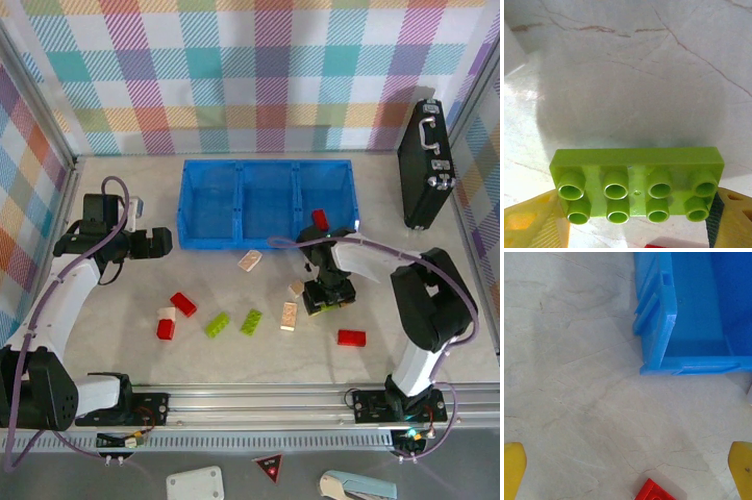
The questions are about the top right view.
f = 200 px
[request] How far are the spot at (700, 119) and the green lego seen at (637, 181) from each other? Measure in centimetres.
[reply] about 4 cm
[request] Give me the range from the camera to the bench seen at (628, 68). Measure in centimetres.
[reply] about 7 cm
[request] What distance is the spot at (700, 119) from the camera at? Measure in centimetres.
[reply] about 8 cm
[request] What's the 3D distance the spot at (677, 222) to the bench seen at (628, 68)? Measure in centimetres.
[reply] about 10 cm
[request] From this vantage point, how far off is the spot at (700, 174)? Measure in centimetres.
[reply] about 7 cm
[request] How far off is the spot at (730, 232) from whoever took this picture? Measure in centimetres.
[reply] about 7 cm
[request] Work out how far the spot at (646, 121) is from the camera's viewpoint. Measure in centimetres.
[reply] about 8 cm
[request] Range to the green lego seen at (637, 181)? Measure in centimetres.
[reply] about 8 cm
